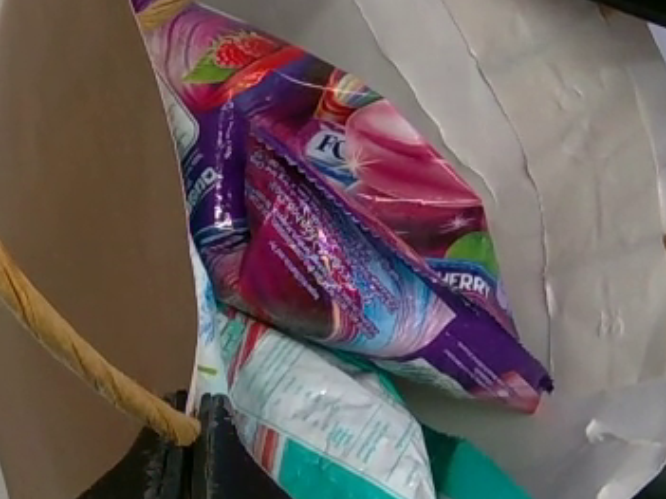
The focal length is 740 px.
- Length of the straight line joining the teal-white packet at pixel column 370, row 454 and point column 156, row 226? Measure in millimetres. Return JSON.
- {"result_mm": 82}
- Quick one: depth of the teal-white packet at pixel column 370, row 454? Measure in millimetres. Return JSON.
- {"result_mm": 176}
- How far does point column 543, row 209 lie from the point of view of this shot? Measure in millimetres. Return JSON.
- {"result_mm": 243}
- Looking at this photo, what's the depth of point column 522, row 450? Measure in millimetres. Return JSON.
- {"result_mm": 223}
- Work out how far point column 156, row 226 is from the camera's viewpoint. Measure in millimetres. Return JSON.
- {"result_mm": 127}
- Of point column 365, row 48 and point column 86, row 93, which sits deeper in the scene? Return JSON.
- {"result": "point column 365, row 48"}
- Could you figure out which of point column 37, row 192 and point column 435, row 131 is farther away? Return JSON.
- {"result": "point column 435, row 131"}
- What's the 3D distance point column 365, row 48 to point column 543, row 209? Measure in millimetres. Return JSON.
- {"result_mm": 80}
